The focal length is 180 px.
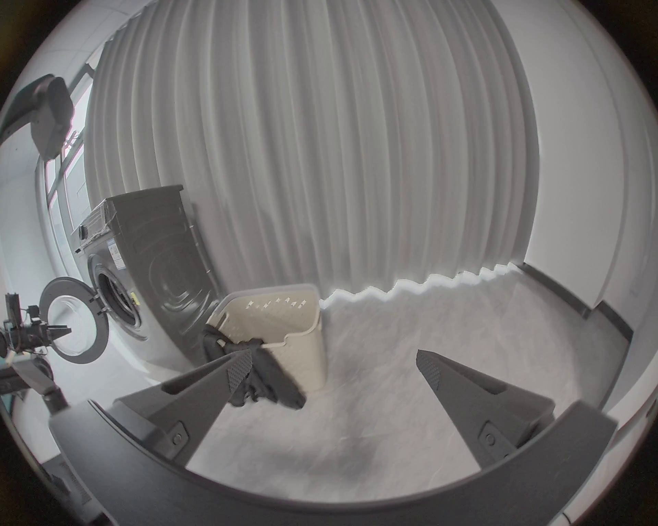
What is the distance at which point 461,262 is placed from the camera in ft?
3.461

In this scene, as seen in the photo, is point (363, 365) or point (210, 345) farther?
point (363, 365)

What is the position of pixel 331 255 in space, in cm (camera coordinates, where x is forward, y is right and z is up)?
(97.6, 1.3, 3.5)

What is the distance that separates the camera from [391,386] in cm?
57.1

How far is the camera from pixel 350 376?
2.095ft

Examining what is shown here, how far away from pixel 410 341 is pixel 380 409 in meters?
0.350

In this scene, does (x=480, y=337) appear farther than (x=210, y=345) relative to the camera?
Yes

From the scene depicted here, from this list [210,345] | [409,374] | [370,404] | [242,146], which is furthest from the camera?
[242,146]

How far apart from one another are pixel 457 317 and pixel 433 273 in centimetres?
36.8

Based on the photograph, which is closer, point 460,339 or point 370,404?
point 370,404

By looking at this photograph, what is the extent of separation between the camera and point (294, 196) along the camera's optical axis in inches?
33.72

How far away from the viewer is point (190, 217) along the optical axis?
782 millimetres

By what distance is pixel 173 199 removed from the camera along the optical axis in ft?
1.962

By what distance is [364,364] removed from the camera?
0.680 m

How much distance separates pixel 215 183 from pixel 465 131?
1353 mm

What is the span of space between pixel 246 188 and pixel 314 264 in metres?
0.556

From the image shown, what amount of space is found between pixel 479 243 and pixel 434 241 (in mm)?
366

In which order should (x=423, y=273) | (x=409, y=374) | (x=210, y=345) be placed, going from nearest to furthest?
(x=210, y=345) < (x=409, y=374) < (x=423, y=273)

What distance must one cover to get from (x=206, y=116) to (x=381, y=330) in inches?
54.95

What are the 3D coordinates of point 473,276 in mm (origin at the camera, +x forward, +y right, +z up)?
(1079, 1048, -102)

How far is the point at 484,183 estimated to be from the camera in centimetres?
78.5

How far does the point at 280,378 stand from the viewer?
0.461 meters

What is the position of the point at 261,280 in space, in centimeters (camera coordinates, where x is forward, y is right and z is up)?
(105.8, -42.3, -11.6)
